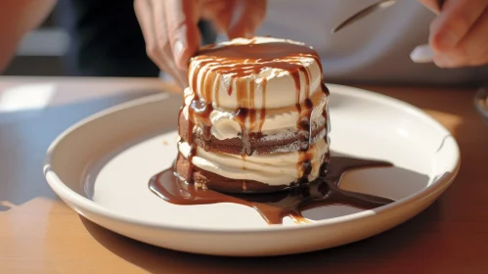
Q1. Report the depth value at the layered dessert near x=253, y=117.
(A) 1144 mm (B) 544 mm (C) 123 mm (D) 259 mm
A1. B

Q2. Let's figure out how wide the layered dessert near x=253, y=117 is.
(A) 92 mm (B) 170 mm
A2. A

